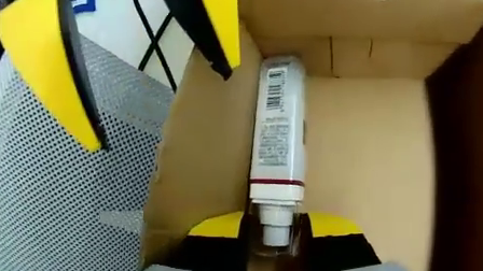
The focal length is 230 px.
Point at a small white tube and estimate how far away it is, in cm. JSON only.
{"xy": [277, 167], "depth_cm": 12.0}
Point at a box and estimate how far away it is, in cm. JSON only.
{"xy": [447, 140], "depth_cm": 11.9}
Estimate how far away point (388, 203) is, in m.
0.116
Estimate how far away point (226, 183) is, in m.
0.109
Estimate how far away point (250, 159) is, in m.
0.133
